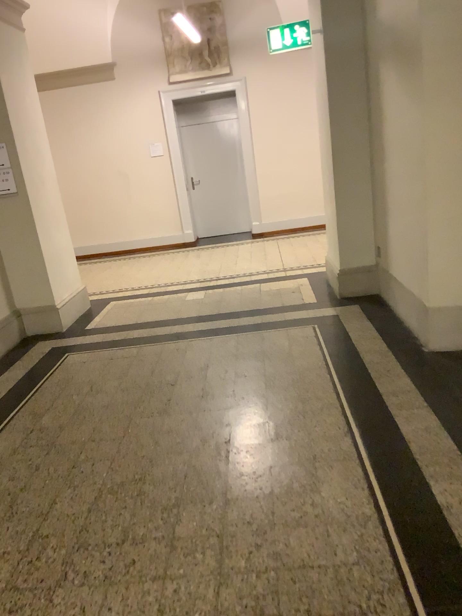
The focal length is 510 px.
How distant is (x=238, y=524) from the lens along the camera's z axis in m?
2.03

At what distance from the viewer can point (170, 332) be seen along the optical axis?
443 centimetres

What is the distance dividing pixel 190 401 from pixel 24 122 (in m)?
3.09

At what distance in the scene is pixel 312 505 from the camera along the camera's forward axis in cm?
207

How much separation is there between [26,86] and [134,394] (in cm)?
313

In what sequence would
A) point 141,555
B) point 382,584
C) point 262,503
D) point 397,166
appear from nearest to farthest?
point 382,584 → point 141,555 → point 262,503 → point 397,166

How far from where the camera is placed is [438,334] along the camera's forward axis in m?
3.22

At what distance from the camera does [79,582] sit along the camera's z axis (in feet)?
6.06

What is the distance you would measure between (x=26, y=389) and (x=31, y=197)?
1.90 meters

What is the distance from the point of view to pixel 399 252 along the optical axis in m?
3.77

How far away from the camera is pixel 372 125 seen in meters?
4.19

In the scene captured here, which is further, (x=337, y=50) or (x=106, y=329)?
(x=106, y=329)

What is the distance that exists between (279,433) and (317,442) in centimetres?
22

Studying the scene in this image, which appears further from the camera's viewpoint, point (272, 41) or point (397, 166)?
point (272, 41)

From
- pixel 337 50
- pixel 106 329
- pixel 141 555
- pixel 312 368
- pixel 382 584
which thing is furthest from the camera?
pixel 106 329

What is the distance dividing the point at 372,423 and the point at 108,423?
1.49 meters

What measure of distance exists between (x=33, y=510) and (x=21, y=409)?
3.85ft

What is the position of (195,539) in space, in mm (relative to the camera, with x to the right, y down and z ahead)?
(-136, 926, 1984)

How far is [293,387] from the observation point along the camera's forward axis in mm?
3102

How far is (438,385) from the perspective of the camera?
284 centimetres

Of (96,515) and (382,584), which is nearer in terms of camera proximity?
(382,584)

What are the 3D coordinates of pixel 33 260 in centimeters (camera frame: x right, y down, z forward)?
(-179, -38, 466)

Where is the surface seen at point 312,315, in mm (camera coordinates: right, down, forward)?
(700, 118, 4301)
